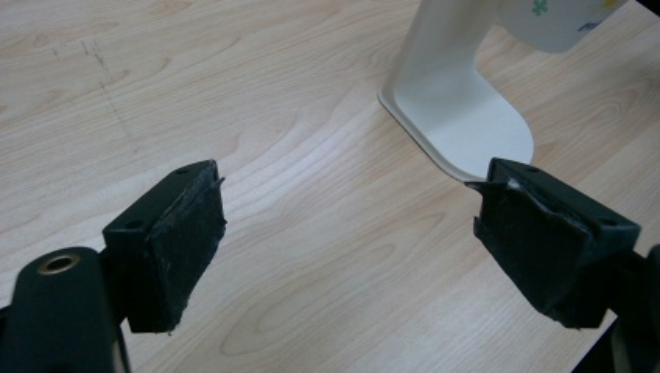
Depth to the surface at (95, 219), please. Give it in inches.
It's 8.1 inches away.
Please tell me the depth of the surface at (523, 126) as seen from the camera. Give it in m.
It's 0.291 meters away.
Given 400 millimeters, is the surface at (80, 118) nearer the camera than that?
Yes
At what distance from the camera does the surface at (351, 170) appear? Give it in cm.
About 25.3 centimeters from the camera.
